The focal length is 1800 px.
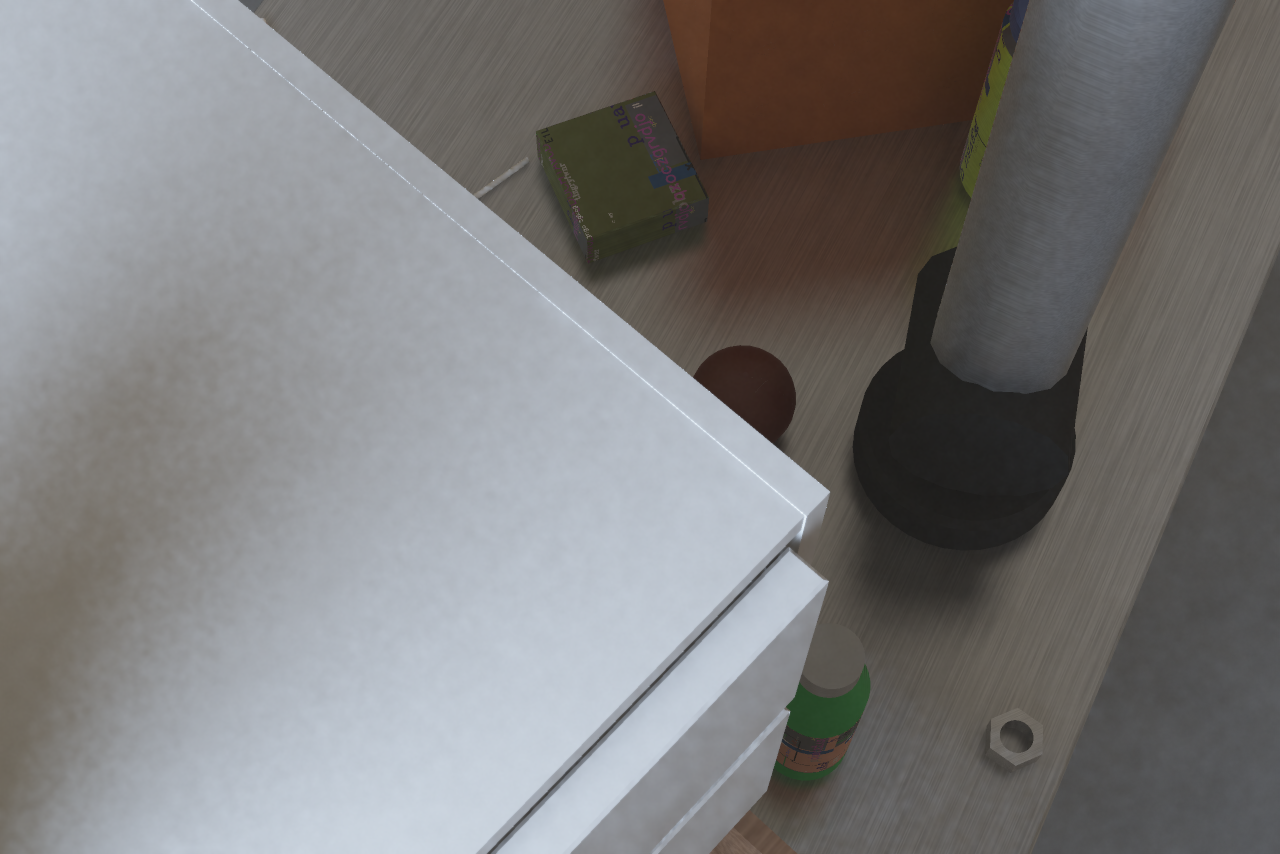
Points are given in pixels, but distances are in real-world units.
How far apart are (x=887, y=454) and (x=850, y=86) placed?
220mm

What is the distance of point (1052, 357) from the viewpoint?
801 mm

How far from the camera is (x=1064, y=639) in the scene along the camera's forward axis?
0.923m

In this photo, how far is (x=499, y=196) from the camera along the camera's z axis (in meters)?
1.035

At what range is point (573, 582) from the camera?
388mm

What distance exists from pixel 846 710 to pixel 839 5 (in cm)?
37.2

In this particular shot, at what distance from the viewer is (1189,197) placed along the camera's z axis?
1.039 m

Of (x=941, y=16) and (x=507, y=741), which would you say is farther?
(x=941, y=16)

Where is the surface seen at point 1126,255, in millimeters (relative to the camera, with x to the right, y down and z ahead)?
(276, -97, 1022)

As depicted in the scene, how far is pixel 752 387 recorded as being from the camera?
0.921 meters

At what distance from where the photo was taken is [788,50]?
0.967 meters

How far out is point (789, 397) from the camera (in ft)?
3.063

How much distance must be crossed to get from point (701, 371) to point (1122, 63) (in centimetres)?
36.9

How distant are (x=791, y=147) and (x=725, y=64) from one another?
9.9 cm

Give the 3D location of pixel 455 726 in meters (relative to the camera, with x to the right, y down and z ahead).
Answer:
(-0.038, 0.062, 0.374)

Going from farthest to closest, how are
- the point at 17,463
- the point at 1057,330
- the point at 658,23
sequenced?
1. the point at 658,23
2. the point at 1057,330
3. the point at 17,463

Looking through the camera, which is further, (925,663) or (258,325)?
(925,663)
